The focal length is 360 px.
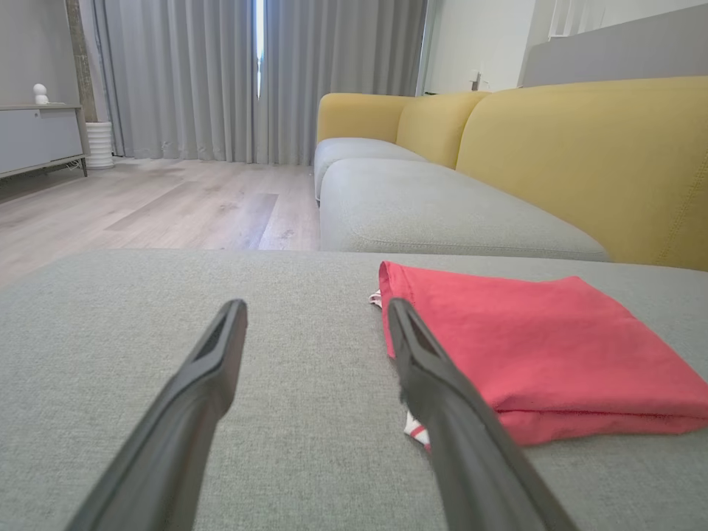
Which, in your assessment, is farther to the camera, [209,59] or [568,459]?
[209,59]

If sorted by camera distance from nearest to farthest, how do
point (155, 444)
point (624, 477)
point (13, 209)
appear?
1. point (155, 444)
2. point (624, 477)
3. point (13, 209)

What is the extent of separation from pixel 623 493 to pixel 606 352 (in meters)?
0.093

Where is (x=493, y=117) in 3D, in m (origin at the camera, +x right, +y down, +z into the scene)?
(0.512, -0.546, 1.403)

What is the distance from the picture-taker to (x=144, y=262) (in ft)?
1.359

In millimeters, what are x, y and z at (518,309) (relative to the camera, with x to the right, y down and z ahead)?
(121, 33, 279)

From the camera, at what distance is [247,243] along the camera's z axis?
5.021 ft

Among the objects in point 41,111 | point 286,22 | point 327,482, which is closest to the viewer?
point 327,482

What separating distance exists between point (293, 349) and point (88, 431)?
0.465 ft

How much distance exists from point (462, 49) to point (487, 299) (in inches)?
105.54

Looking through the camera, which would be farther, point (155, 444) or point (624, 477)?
point (624, 477)

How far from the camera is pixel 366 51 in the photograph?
3333mm

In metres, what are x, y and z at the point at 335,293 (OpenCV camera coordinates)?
(-0.018, 0.028, 0.360)

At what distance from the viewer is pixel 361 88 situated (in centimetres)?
343.7

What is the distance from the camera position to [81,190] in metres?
2.104

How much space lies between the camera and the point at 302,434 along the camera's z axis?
0.682ft

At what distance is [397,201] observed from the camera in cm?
85.9

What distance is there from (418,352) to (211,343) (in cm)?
5.0

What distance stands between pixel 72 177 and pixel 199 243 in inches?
70.02

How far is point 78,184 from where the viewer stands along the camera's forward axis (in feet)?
7.341

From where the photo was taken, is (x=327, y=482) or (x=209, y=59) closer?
(x=327, y=482)

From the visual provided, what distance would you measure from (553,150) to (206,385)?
1182mm

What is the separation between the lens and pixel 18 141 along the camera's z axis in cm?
179.6
